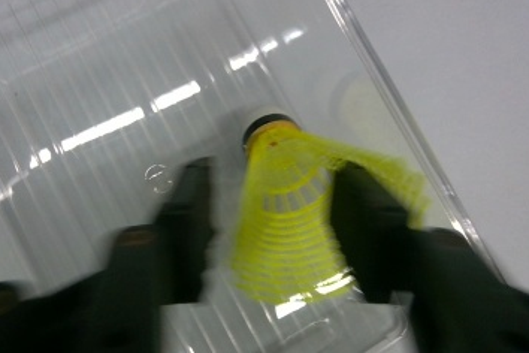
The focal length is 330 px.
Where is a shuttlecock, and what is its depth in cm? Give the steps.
Location: (289, 266)
Opposite edges: (282, 303), (345, 145)
Size in the image = √((345 − 282)² + (303 − 145)²) = 170 px
Real size ≈ 8.6 cm
Depth = focal length × real size ÷ size in the image = 330 × 8.6 ÷ 170 = 16.7 cm
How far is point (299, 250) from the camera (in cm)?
16.2
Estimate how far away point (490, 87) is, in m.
0.174
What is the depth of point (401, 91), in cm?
17.1
